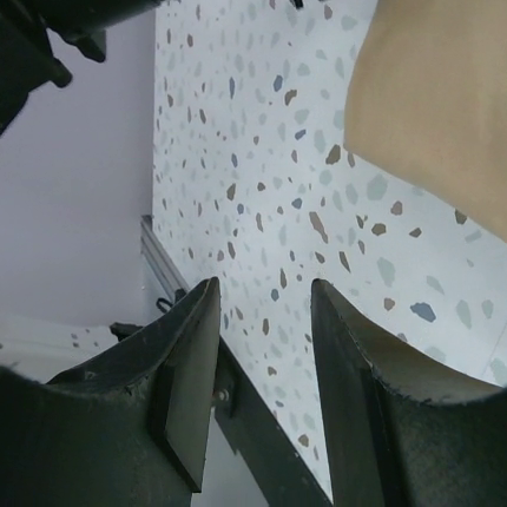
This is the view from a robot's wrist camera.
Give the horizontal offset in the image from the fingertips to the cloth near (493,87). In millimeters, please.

Right: 103 millimeters

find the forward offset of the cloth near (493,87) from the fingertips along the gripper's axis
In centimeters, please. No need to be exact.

10 centimeters

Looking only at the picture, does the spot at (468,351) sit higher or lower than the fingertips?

Lower

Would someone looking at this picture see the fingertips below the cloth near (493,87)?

Yes

